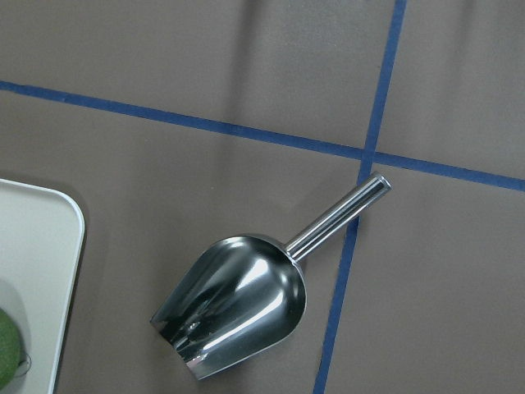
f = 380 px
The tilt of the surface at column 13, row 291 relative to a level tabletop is 0 deg.
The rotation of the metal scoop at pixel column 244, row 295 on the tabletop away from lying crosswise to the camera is 43 deg.
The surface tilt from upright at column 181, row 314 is 68 deg.
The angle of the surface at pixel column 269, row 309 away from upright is 83 deg.
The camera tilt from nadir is 4 deg.
